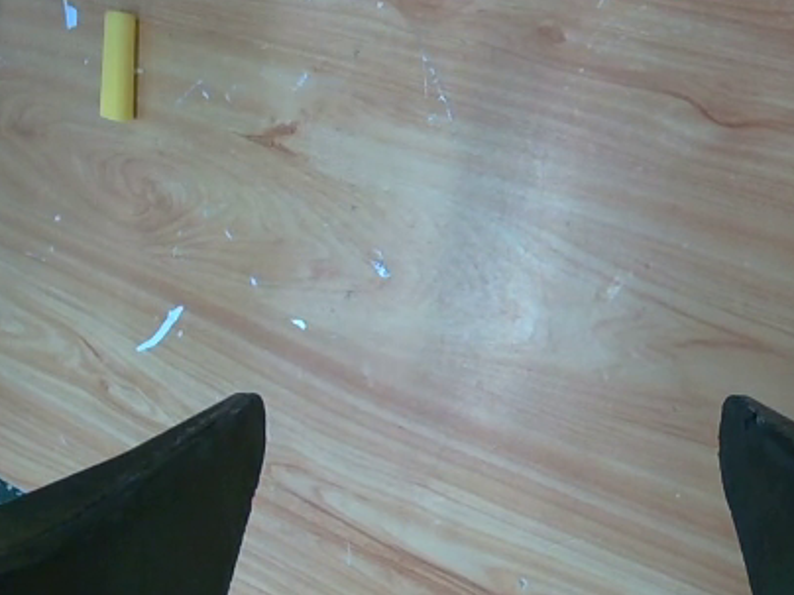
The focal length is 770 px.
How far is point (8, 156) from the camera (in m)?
0.342
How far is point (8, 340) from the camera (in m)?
0.358
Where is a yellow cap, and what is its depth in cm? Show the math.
Location: (118, 22)
Opposite edges: (117, 120), (119, 12)
Apparent size = √((119 - 117)² + (120 - 12)²) = 108 px
Real size ≈ 4.2 cm
Depth = focal length · real size / apparent size = 770 · 4.2 / 108 = 29.9 cm
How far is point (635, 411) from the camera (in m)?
0.248
